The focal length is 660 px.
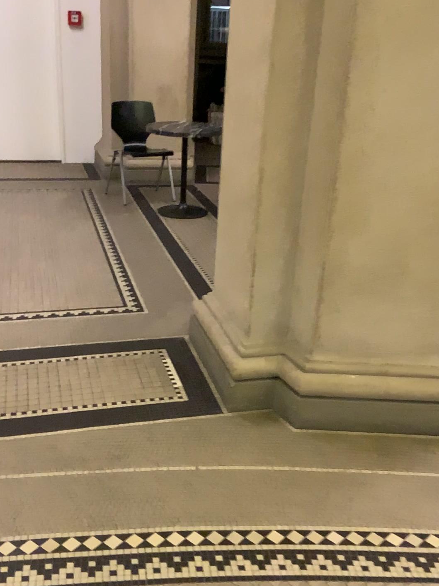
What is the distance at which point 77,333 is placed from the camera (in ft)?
10.8

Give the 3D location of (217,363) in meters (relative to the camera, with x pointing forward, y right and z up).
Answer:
(2.93, -0.01, -0.31)

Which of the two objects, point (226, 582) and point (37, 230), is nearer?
point (226, 582)

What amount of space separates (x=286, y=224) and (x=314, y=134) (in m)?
0.36

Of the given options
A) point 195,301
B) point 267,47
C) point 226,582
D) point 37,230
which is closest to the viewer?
point 226,582

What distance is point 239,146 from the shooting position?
2561mm

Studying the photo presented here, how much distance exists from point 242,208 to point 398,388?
0.93 metres

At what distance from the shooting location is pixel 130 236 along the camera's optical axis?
15.9 feet

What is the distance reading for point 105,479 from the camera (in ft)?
7.44

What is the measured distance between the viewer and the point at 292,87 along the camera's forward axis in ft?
8.00

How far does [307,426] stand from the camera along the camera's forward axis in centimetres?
267

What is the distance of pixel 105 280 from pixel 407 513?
7.71 ft

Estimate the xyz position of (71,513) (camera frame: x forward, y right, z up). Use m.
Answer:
(2.09, -0.47, -0.70)

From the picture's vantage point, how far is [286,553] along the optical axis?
2.00 meters

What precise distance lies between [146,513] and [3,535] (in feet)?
1.44

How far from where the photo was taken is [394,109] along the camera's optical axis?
2.28 m

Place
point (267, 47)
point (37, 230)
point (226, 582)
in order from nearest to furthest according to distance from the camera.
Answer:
point (226, 582) < point (267, 47) < point (37, 230)

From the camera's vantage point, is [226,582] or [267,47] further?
[267,47]

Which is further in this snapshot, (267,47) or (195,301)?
(195,301)

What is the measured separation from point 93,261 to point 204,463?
221 cm

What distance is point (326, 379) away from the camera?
2.61 meters

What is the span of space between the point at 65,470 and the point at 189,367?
89 cm

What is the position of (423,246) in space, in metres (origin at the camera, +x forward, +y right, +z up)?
(2.48, 0.75, 0.17)
